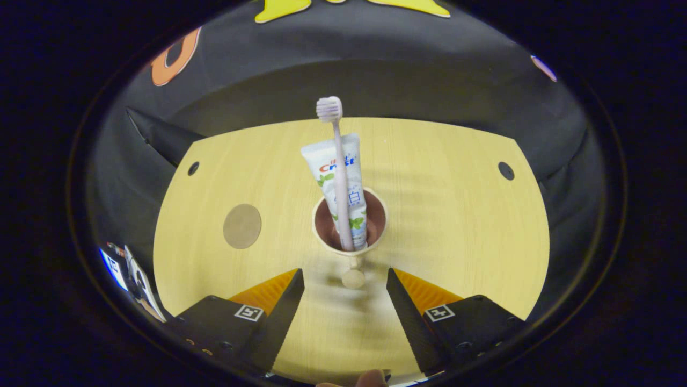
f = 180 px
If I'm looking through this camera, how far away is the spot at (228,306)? ~2.4 in
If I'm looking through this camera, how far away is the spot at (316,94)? ~12.6 in
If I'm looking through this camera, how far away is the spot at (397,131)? ~14.3 in
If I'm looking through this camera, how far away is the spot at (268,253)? ~10.0 in
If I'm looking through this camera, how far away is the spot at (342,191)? ~5.9 in
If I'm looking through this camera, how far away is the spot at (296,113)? ~15.1 in
